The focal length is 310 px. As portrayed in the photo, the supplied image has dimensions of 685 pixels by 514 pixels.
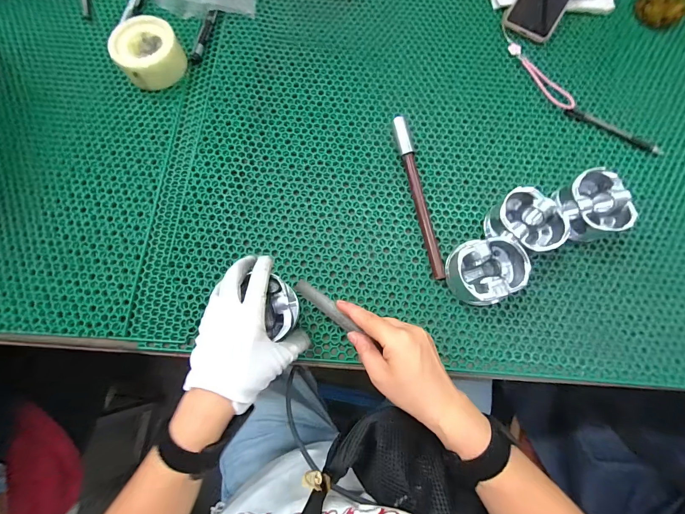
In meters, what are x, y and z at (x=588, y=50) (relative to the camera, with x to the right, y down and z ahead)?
(0.411, -0.344, 0.511)

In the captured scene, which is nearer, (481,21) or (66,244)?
(66,244)

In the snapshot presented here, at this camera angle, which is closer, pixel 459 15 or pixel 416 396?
pixel 416 396

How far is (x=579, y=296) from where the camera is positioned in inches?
16.47

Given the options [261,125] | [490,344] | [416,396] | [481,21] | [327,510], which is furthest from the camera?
[481,21]

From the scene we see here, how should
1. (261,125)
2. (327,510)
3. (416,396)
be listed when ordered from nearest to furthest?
1. (327,510)
2. (416,396)
3. (261,125)

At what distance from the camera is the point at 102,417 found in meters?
0.66

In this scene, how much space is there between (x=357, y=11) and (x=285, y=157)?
304mm

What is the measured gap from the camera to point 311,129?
46.9 cm

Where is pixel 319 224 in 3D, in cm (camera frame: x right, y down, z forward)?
(-3.3, -4.6, 43.3)

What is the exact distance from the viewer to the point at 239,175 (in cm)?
44.7

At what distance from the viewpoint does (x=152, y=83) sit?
0.47 m

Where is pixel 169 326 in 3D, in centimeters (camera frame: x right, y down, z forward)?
(-22.7, 9.0, 39.7)

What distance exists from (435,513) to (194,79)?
2.138ft

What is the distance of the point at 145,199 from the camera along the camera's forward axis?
438 mm

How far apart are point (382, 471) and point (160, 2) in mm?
741

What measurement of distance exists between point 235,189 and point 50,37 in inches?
17.67

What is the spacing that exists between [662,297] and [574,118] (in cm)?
28.6

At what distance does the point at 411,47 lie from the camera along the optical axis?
51.0 cm

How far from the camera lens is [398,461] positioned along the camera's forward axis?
0.988 ft

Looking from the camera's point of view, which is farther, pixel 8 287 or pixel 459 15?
pixel 459 15

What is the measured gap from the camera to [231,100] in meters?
0.48

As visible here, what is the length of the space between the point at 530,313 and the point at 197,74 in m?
0.61
